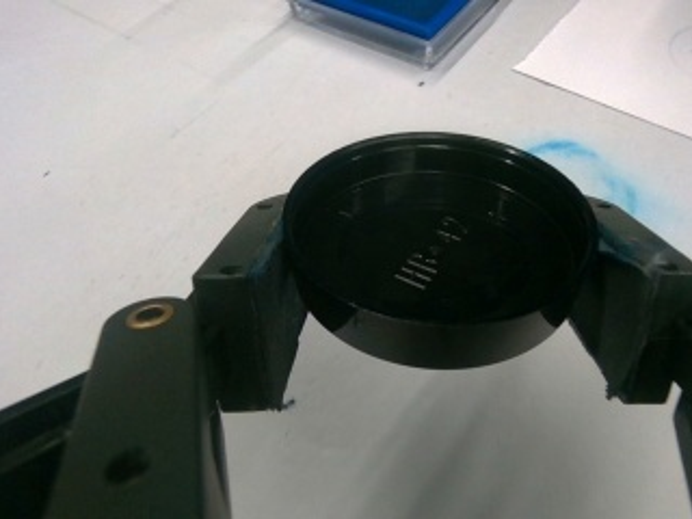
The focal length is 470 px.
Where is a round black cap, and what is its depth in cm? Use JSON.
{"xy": [437, 249], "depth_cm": 9.2}
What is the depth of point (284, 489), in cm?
12.9
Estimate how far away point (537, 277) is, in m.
0.09
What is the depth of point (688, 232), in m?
0.16
